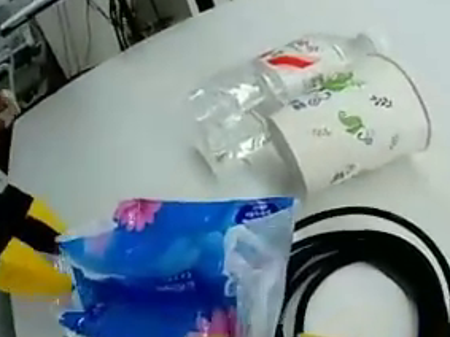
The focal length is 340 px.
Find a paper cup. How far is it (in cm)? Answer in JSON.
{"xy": [366, 118], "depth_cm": 16.9}
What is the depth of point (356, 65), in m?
0.186
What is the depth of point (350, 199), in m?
0.200
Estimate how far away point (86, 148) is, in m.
0.302
